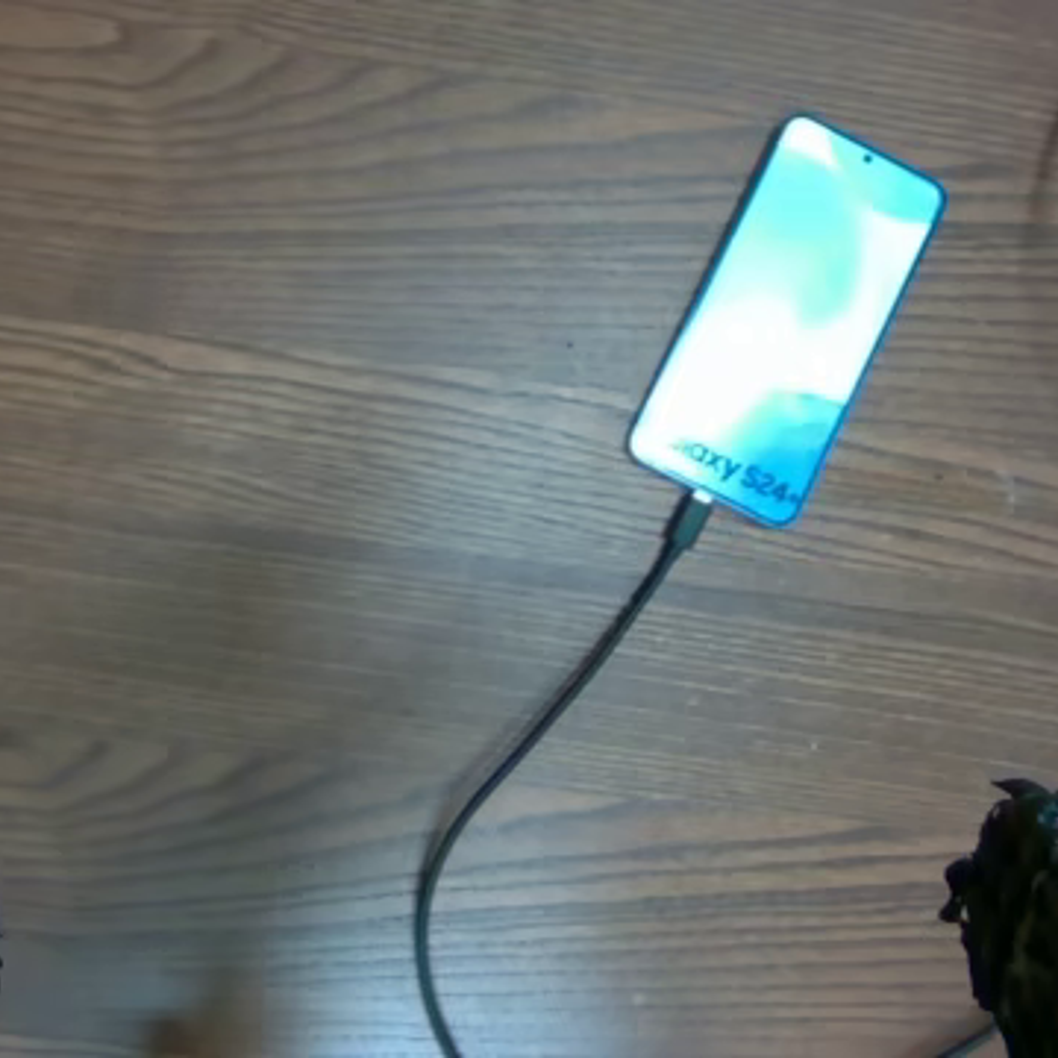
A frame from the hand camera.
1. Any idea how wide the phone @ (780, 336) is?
It's about 2.9 inches across.
